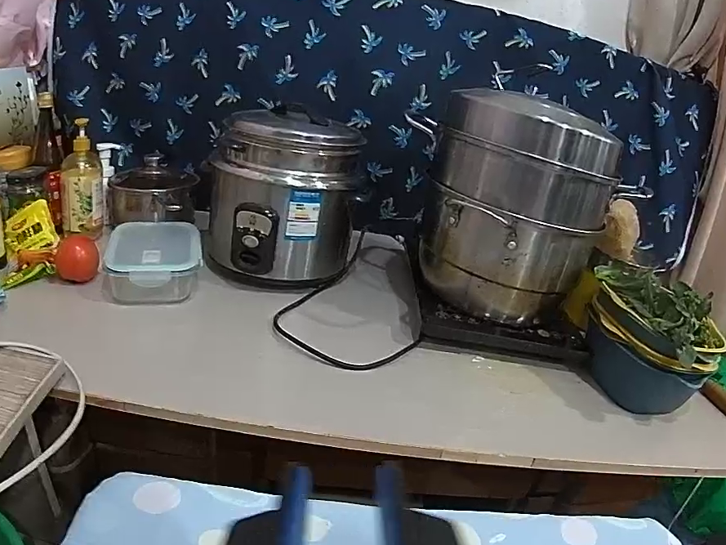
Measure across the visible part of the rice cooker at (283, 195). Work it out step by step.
Actual size ≈ 22.2 cm
Edges: (212, 194), (354, 197)
Size in pixels = √((354 - 212)² + (197 - 194)²) = 142 px
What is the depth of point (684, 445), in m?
0.618
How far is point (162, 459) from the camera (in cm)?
71.6
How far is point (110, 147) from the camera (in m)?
0.895
